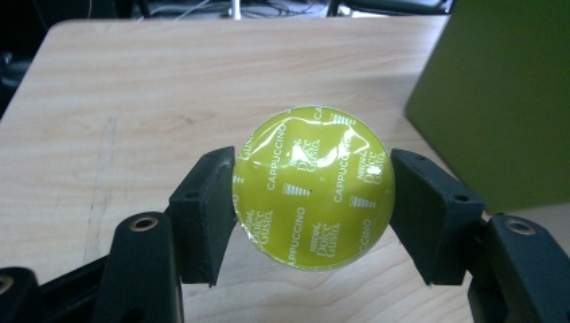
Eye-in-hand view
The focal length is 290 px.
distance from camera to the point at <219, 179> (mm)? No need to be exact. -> approx. 82 millimeters
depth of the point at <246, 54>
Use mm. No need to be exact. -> approx. 328 millimeters
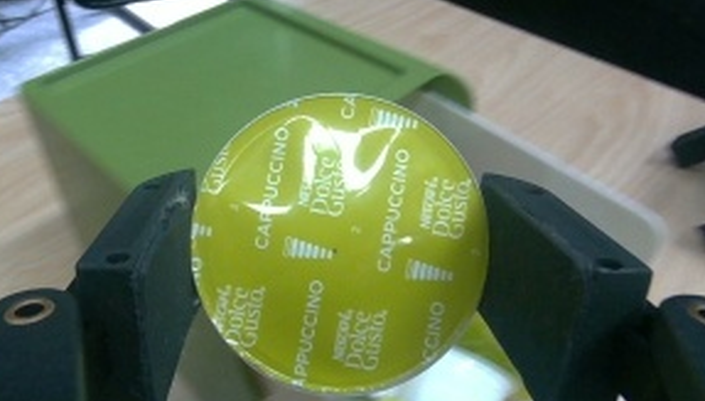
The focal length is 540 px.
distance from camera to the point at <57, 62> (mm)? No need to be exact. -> approx. 1517 millimeters
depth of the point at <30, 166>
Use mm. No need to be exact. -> approx. 353 millimeters
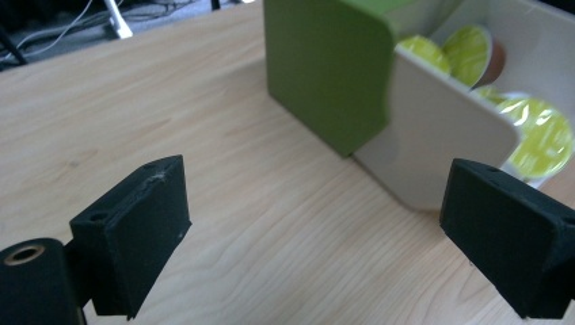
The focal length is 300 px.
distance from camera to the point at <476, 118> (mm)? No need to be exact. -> approx. 149 millimeters
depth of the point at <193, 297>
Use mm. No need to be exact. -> approx. 194 millimeters
